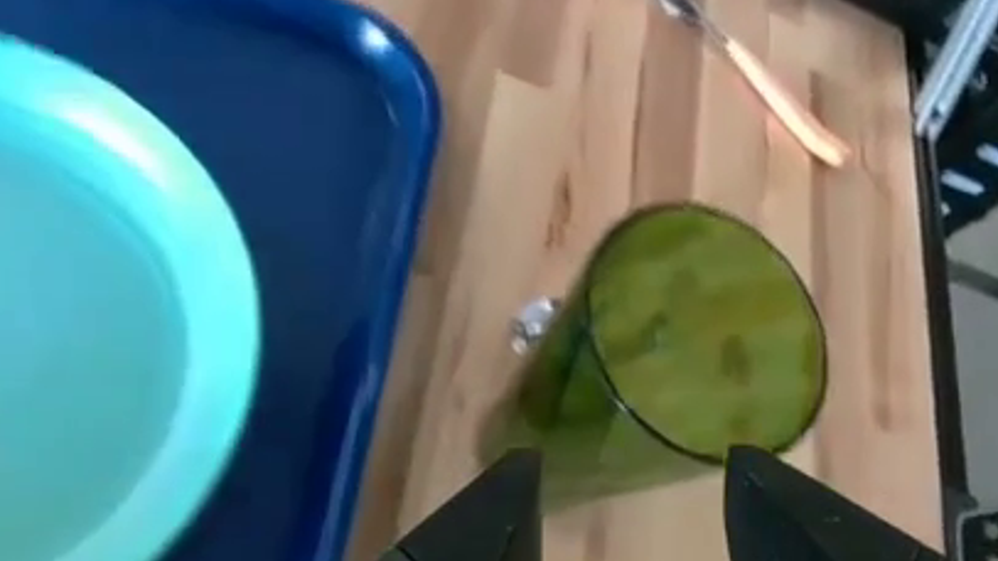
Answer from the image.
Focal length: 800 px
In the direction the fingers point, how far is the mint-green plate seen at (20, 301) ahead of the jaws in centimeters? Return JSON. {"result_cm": 20.4}
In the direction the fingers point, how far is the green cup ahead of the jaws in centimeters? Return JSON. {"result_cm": 16.7}
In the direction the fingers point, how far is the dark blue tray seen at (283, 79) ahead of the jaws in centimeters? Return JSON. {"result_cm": 33.4}
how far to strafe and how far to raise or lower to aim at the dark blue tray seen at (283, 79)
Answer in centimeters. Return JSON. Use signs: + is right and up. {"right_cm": -16.0, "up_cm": 4.5}
